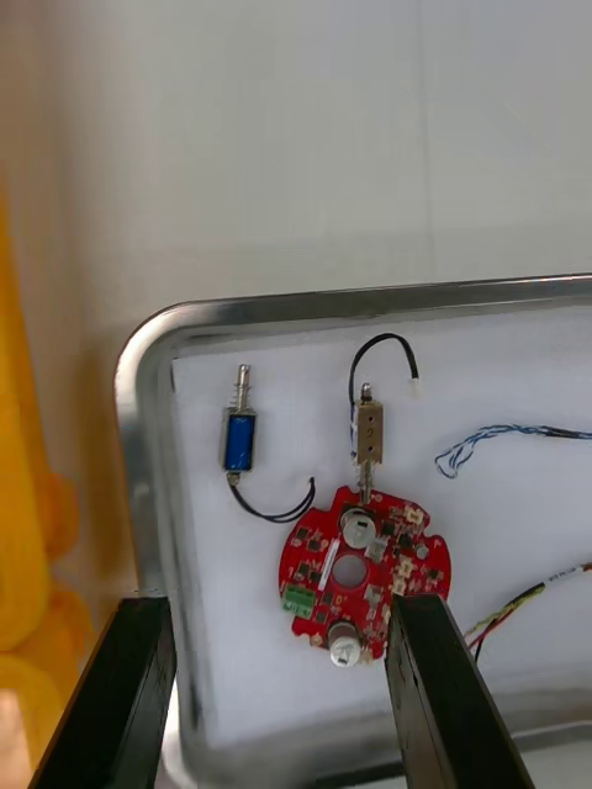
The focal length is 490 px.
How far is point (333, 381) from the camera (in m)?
0.25
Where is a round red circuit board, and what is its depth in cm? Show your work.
Pixel: (400, 551)
Opposite edges: (293, 630), (424, 511)
Span in pixels = √((424 - 293)² + (630 - 511)²) = 177 px
Physical span ≈ 9.6 cm
Distance from the camera = focal length × physical span / span in pixels = 490 × 9.6 / 177 = 26.6 cm
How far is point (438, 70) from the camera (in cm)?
24.8
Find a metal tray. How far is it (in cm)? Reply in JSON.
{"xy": [144, 401], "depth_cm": 21.9}
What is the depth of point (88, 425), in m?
0.24
